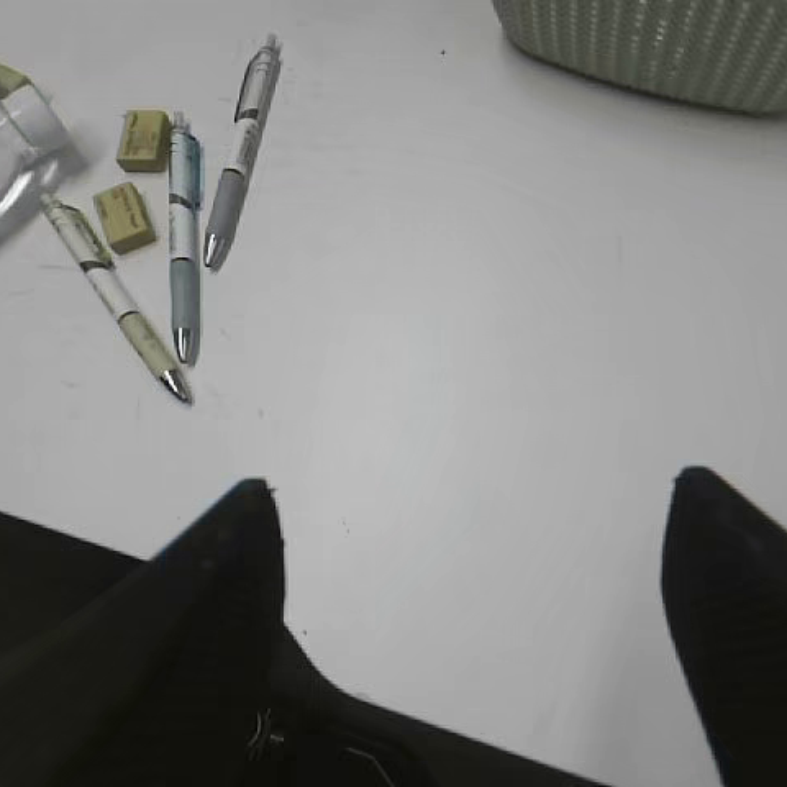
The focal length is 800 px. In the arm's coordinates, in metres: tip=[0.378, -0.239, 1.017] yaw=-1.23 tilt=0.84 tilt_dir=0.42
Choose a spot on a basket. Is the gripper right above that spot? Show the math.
Basket: at (748, 56)
Going straight down, the gripper lands at: (519, 648)
Gap right in the image: about 0.116 m
Gap up in the image: about 0.254 m
Image right, in the arm's axes = (cos(yaw), sin(yaw)) = (cos(-1.23), sin(-1.23)) = (0.334, -0.942)
Image up, in the arm's axes = (-sin(yaw), cos(yaw)) = (0.942, 0.334)
Move = gap right * image right + gap up * image up = 0.116 * (0.334, -0.942) + 0.254 * (0.942, 0.334) = (0.278, -0.024) m
Target = tip + move = (0.378, -0.239) + (0.278, -0.024) = (0.656, -0.263) m
Distance to move = sqrt(0.278^2 + (-0.024)^2) = 0.279 m
Lined up (within 0.02 m)? 0.279 >= 0.02, so no
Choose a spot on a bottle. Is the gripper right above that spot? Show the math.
Bottle: at (9, 146)
Going straight down, the gripper lands at: (519, 648)
Gap right in the image: about -0.266 m
Gap up in the image: about 0.262 m
Image right, in the arm's axes = (cos(yaw), sin(yaw)) = (cos(-1.23), sin(-1.23)) = (0.334, -0.942)
Image up, in the arm's axes = (-sin(yaw), cos(yaw)) = (0.942, 0.334)
Move = gap right * image right + gap up * image up = -0.266 * (0.334, -0.942) + 0.262 * (0.942, 0.334) = (0.158, 0.338) m
Target = tip + move = (0.378, -0.239) + (0.158, 0.338) = (0.536, 0.099) m
Distance to move = sqrt(0.158^2 + 0.338^2) = 0.373 m
Lined up (within 0.02 m)? 0.373 >= 0.02, so no
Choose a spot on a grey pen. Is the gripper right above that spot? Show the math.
Grey pen: at (263, 69)
Going straight down, the gripper lands at: (519, 648)
Gap right in the image: about -0.130 m
Gap up in the image: about 0.302 m
Image right, in the arm's axes = (cos(yaw), sin(yaw)) = (cos(-1.23), sin(-1.23)) = (0.334, -0.942)
Image up, in the arm's axes = (-sin(yaw), cos(yaw)) = (0.942, 0.334)
Move = gap right * image right + gap up * image up = -0.130 * (0.334, -0.942) + 0.302 * (0.942, 0.334) = (0.241, 0.223) m
Target = tip + move = (0.378, -0.239) + (0.241, 0.223) = (0.619, -0.016) m
Distance to move = sqrt(0.241^2 + 0.223^2) = 0.328 m
Lined up (within 0.02 m)? 0.328 >= 0.02, so no
